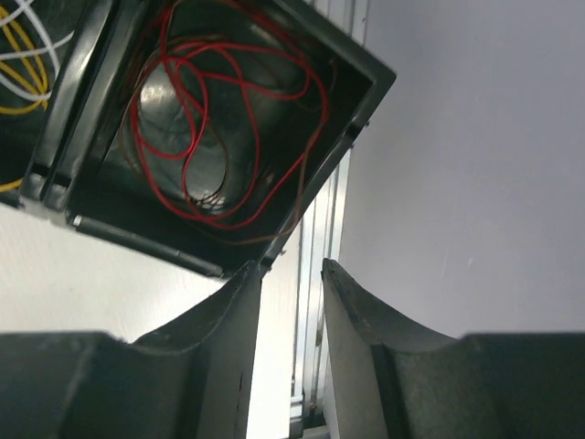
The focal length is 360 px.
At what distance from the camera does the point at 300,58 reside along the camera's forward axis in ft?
0.736

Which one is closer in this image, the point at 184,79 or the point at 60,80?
the point at 60,80

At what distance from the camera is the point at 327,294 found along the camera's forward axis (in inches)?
4.66

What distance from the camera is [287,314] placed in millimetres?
340

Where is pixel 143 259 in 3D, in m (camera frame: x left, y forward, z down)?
(0.117, 0.279, 0.027)

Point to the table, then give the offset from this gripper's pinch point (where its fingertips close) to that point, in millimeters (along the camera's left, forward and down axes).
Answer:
[92, 293], offset (159, 134, 37)

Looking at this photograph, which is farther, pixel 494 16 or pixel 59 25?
pixel 59 25

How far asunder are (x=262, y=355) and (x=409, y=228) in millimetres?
214

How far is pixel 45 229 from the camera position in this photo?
251mm

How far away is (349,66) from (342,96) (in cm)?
1.9

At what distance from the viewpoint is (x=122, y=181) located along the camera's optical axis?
24.1cm

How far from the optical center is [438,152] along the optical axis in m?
0.193

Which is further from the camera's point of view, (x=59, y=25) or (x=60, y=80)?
(x=59, y=25)

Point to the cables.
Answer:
(229,120)

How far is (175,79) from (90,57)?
7.7 cm

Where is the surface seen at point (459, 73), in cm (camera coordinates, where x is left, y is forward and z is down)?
(-8.0, 17.1, -7.3)

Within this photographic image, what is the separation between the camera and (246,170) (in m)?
0.256

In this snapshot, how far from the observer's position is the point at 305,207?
0.202 meters

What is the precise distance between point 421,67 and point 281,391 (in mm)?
348
